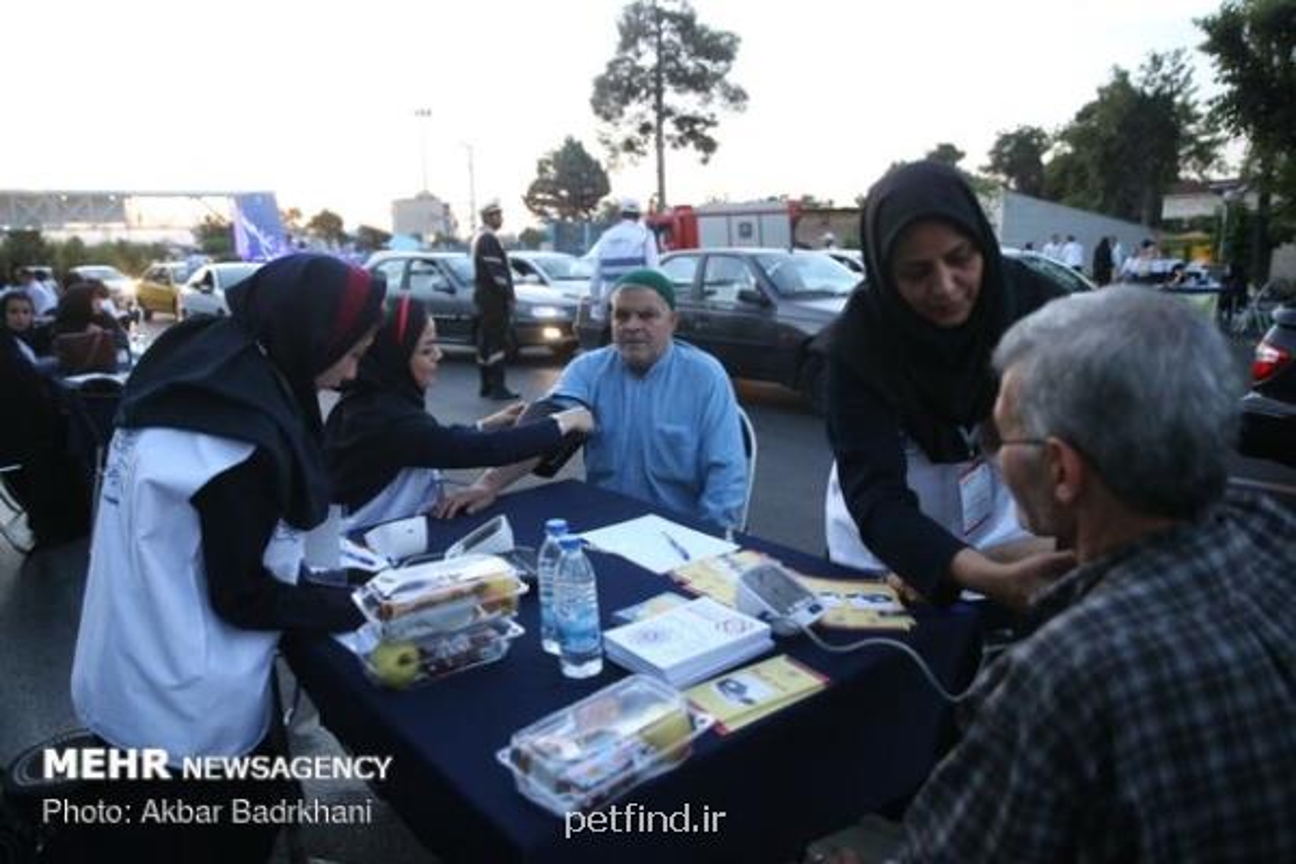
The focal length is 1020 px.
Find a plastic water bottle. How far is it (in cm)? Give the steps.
Pixel: (577, 612)
Endpoints: (571, 536), (582, 677)
Size in pixels = √((582 - 571)² + (677 - 536)²) = 141 px
True size ≈ 19.1 cm
Distance = focal length · true size / size in pixels = 1020 · 19.1 / 141 = 138.2 cm
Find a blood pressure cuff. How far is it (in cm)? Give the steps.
Pixel: (567, 439)
Endpoints: (551, 398), (558, 471)
Size in pixels = √((558 - 551)² + (471 - 398)²) = 73 px
True size ≈ 16.7 cm
Distance = focal length · true size / size in pixels = 1020 · 16.7 / 73 = 233.3 cm
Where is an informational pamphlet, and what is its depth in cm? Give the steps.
Pixel: (687, 642)
Endpoints: (608, 651), (767, 633)
Size in pixels = √((767 - 608)² + (651 - 633)²) = 160 px
True size ≈ 21.9 cm
Distance = focal length · true size / size in pixels = 1020 · 21.9 / 160 = 139.6 cm
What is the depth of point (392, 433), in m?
2.090
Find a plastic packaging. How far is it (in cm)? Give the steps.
Pixel: (603, 744)
Endpoints: (515, 778), (709, 716)
Size in pixels = √((709 - 515)² + (778 - 716)²) = 204 px
True size ≈ 23.2 cm
Distance = focal length · true size / size in pixels = 1020 · 23.2 / 204 = 116.0 cm
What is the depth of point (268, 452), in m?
1.346
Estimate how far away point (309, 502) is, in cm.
141.3
